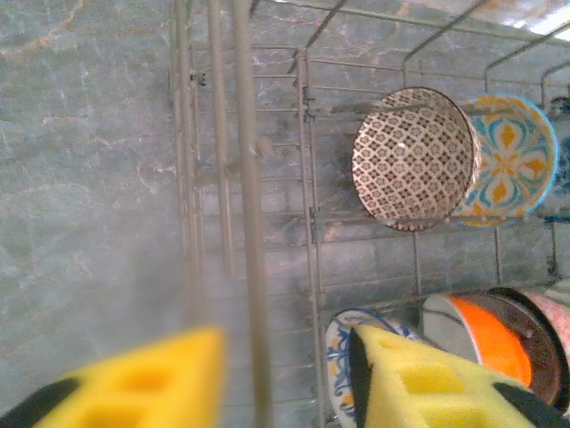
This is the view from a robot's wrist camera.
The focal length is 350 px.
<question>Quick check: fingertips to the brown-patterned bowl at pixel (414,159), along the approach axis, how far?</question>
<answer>9.1 inches</answer>
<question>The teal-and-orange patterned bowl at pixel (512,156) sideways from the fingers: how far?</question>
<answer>right 8.3 inches</answer>
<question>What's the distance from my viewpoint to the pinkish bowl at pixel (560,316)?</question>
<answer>11.5 inches</answer>
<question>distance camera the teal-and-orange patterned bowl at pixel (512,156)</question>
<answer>12.7 inches</answer>
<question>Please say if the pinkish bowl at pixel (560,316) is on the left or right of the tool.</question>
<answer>right</answer>
